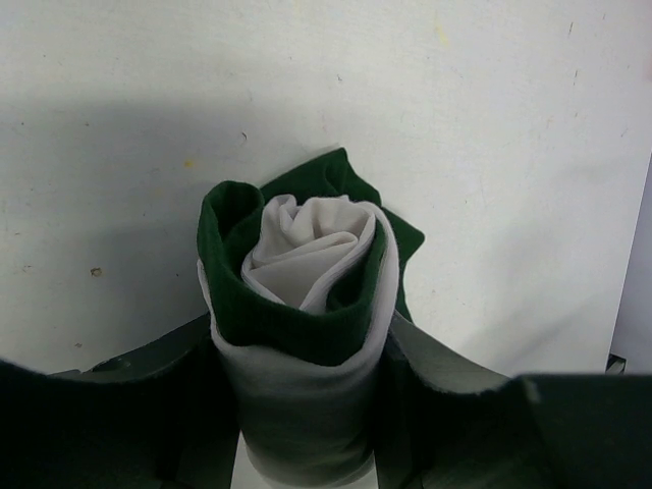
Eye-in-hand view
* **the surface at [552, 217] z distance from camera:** 32.6 cm
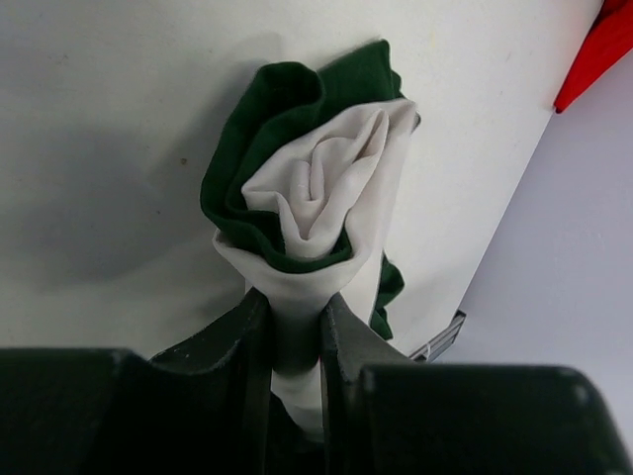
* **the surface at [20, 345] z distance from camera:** 13.8 cm
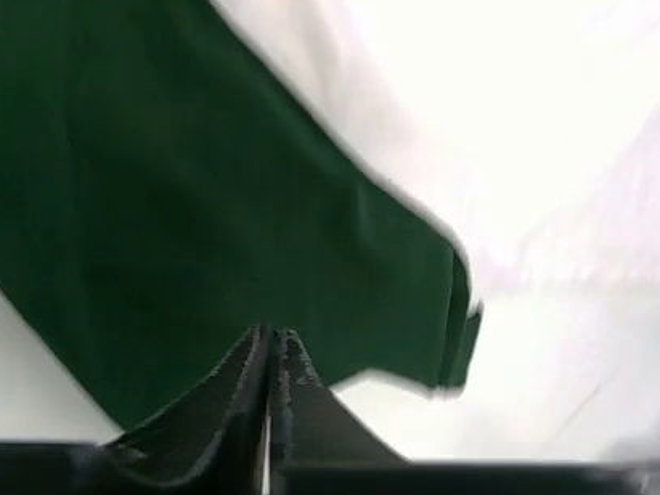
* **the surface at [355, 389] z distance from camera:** 32.5 cm
